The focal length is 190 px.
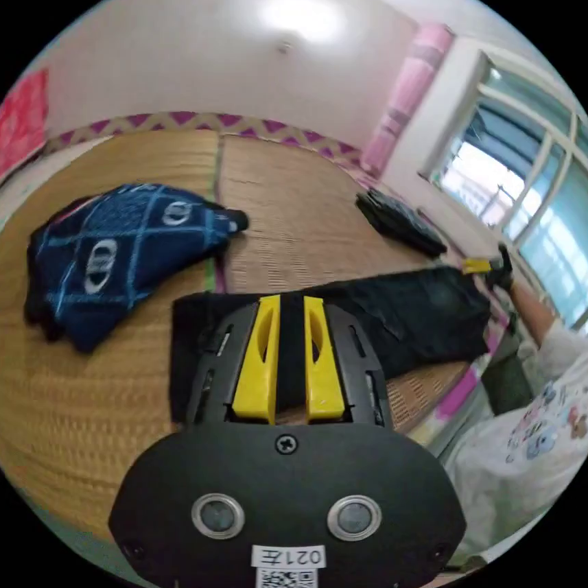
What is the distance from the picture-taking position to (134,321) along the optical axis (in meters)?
0.265

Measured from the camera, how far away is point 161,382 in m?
0.227

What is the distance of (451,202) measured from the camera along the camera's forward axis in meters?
1.441

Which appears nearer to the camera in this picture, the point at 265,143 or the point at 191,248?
the point at 191,248

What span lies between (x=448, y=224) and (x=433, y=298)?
1.542 meters

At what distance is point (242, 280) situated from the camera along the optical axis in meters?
0.408

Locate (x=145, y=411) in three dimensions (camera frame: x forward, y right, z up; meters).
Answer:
(0.192, -0.207, -0.163)

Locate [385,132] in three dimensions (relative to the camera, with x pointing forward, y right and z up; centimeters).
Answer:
(170.4, 110.6, 195.7)

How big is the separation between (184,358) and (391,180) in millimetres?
2724

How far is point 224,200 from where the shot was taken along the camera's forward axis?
0.607 m

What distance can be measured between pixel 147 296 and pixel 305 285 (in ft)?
1.122

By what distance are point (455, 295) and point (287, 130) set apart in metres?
2.368

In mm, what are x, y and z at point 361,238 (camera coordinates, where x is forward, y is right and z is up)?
(733, 273, 223)

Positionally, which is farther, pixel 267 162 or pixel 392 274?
pixel 267 162

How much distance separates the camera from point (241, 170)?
85.7 centimetres

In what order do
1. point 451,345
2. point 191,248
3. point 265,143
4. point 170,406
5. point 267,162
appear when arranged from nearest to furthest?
point 170,406
point 191,248
point 451,345
point 267,162
point 265,143

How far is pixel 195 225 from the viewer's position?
0.362 meters

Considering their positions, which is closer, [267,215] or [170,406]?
[170,406]

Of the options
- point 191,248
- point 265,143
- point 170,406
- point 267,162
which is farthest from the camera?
point 265,143

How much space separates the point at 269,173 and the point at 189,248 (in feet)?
2.654

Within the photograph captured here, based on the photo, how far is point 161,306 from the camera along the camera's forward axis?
0.302 m

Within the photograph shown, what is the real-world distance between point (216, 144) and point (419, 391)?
1.762m

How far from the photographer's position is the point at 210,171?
74.4 cm
